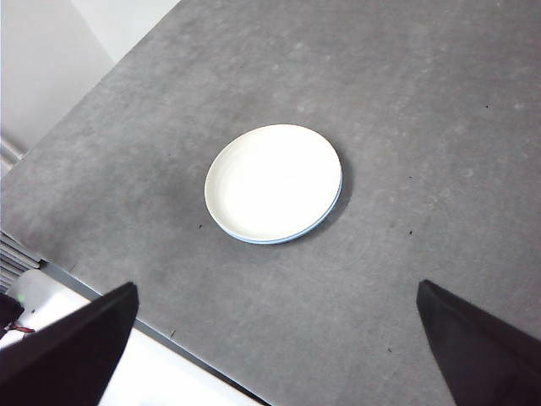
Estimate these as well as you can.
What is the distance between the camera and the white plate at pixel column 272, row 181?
The depth is 0.572 meters.
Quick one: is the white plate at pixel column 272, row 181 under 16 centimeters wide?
no
